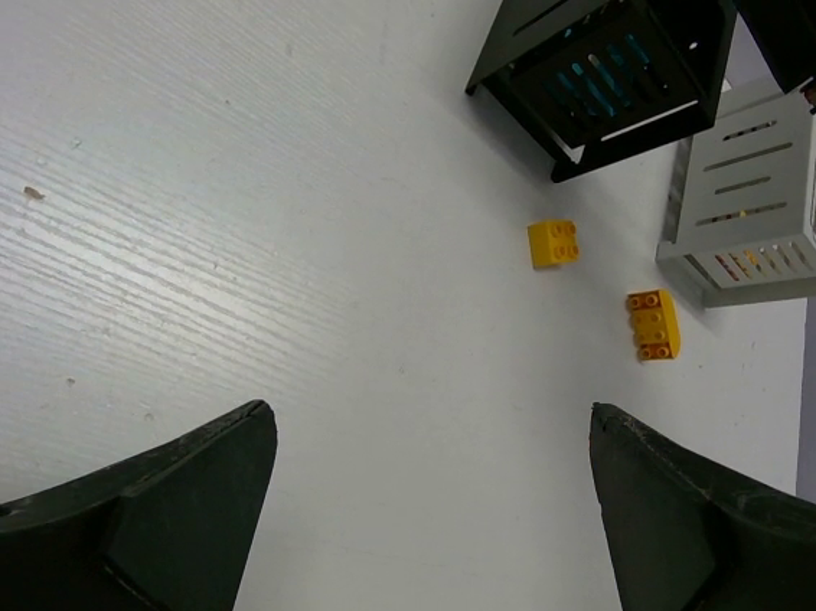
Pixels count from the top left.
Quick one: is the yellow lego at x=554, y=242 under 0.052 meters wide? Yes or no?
Yes
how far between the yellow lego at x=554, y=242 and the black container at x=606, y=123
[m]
Approximately 0.09 meters.
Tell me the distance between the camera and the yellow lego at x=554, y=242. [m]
The depth is 0.42 meters.
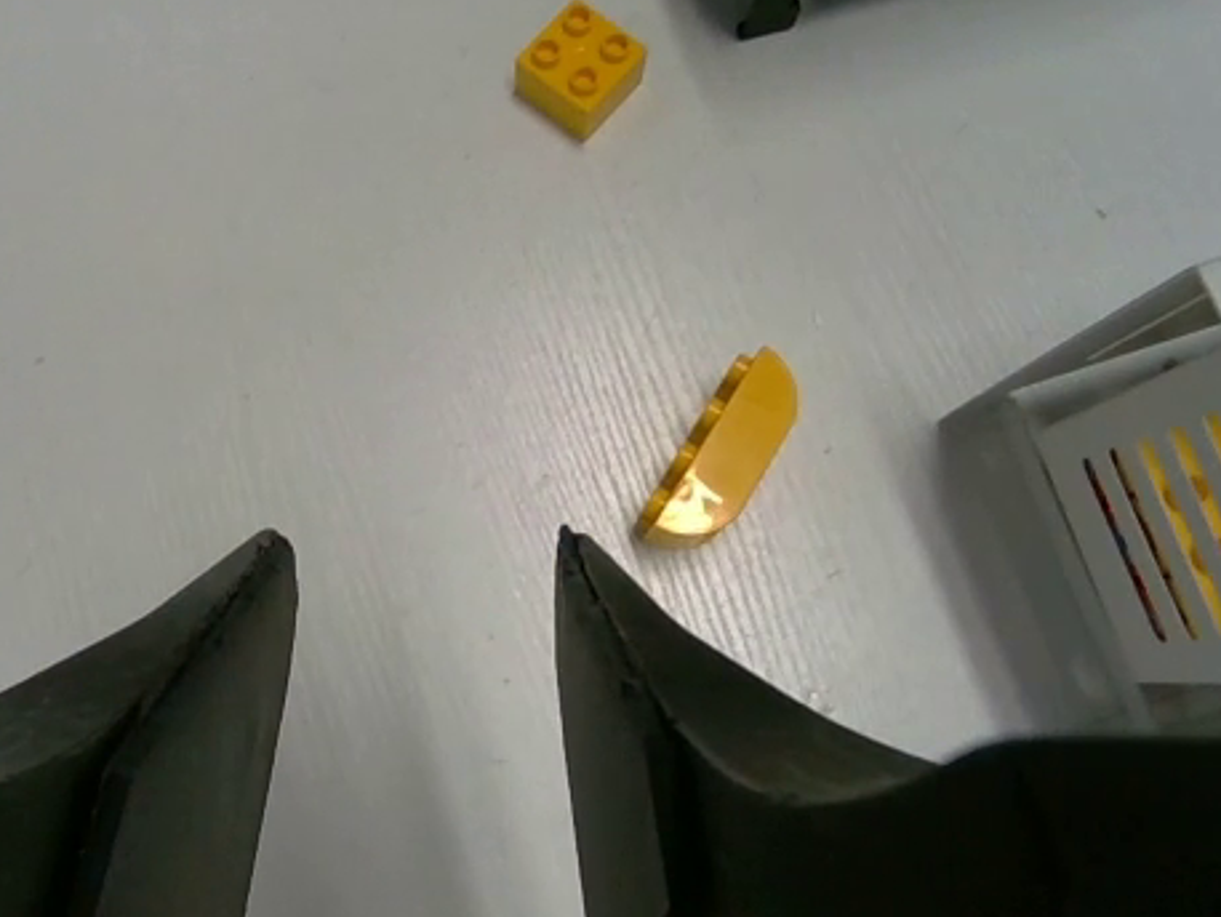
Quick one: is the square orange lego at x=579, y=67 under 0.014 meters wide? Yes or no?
No
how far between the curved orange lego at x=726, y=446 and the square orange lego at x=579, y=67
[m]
Approximately 0.13 meters.
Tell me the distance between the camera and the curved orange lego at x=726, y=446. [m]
The depth is 0.30 meters.
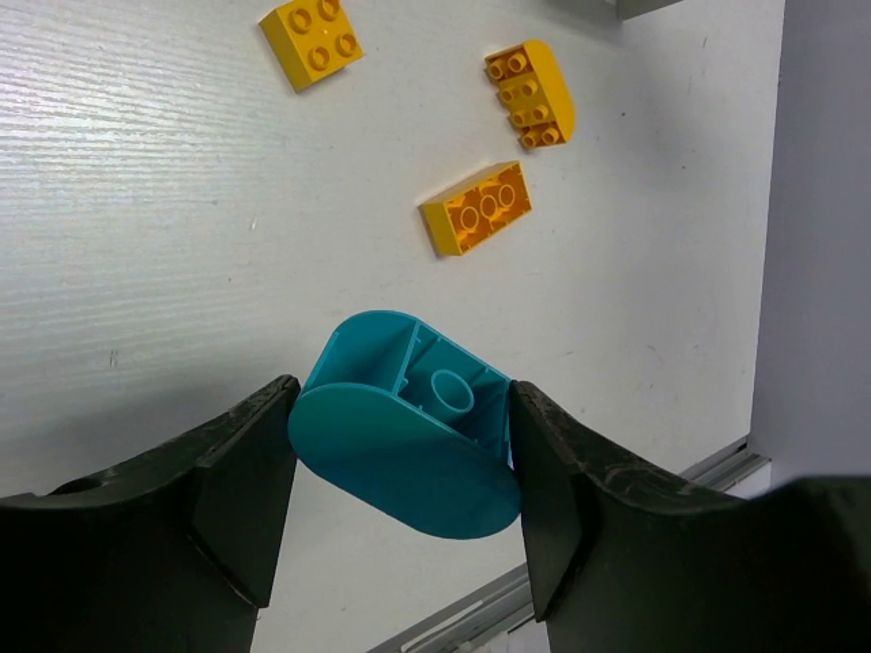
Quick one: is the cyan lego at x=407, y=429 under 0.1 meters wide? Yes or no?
Yes
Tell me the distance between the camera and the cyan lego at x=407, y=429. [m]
The depth is 0.12 meters.
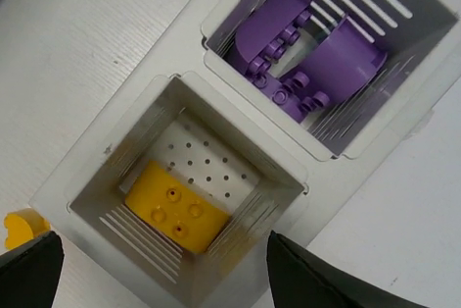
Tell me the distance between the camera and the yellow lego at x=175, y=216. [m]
The depth is 0.23 meters.
